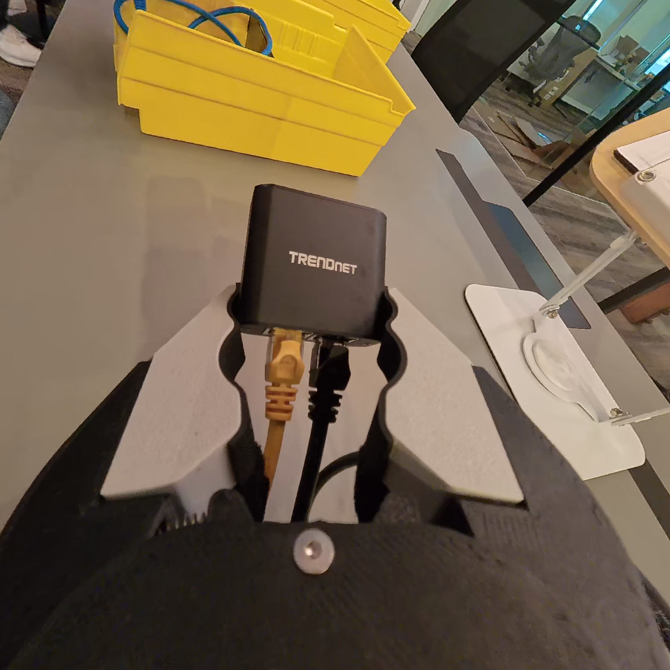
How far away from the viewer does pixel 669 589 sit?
31.7 centimetres

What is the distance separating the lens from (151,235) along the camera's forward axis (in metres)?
0.261

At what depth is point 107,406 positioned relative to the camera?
74 millimetres

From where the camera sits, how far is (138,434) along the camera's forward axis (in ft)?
0.226

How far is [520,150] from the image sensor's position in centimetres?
341.6

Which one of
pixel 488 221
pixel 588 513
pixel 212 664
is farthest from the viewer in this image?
pixel 488 221

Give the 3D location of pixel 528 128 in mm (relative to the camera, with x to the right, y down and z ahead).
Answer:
(2129, -2314, 3792)

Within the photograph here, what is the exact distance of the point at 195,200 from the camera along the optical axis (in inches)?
11.86

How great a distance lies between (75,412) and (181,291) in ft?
0.350

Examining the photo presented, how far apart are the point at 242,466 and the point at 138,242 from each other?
247 millimetres

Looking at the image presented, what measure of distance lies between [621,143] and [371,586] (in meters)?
0.442

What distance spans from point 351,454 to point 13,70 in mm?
1927

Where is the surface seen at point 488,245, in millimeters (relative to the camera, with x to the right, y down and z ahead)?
(226, -136, 513)

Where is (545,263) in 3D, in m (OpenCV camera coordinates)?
(0.339, -0.118, 0.567)

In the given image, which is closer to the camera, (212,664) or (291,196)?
(212,664)

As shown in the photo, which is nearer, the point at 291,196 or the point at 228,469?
the point at 228,469

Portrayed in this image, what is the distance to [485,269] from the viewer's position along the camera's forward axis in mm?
471

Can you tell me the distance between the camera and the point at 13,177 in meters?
0.231

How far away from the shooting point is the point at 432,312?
0.372m

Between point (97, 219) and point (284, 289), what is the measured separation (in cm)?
23.1

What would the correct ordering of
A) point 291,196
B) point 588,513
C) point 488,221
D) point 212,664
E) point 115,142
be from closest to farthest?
1. point 212,664
2. point 588,513
3. point 291,196
4. point 115,142
5. point 488,221

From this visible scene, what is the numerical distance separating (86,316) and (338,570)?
23.3 centimetres

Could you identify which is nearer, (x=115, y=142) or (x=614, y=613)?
(x=614, y=613)
